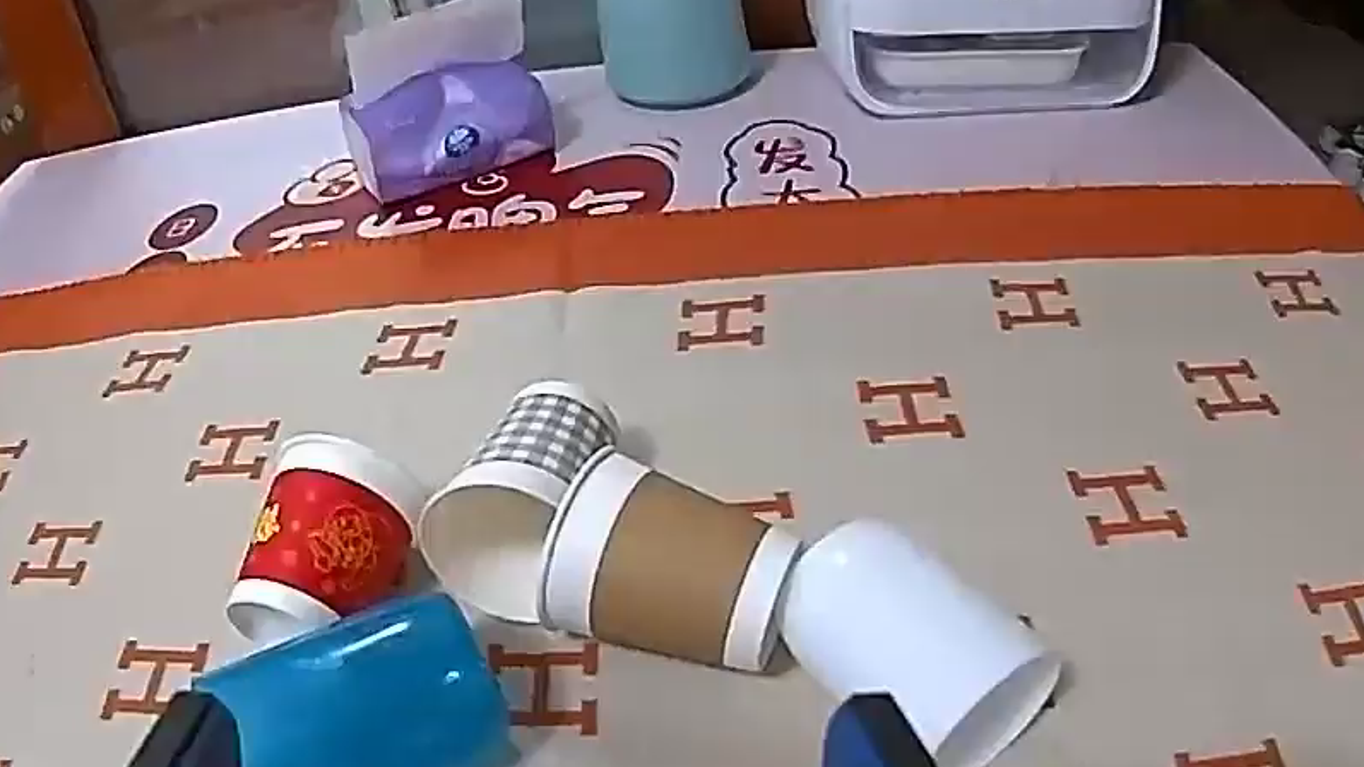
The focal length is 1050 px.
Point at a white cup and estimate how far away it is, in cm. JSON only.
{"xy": [873, 610], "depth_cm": 32.8}
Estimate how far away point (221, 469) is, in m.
0.52
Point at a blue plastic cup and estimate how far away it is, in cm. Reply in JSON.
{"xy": [370, 718], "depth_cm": 33.7}
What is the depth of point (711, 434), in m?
0.48
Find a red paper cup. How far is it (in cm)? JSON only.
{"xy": [332, 533], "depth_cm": 39.6}
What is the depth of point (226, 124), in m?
0.88
